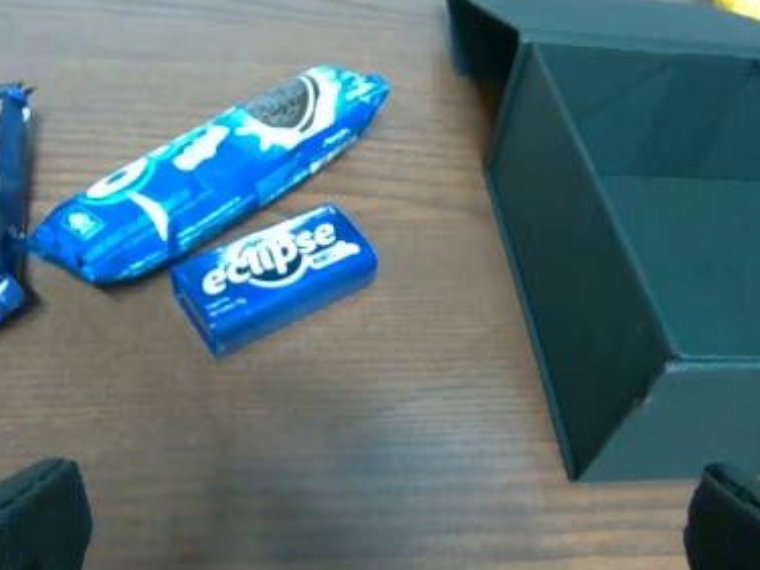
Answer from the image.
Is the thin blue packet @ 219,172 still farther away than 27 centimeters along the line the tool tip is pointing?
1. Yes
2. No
2.

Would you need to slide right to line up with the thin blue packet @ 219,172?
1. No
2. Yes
1.

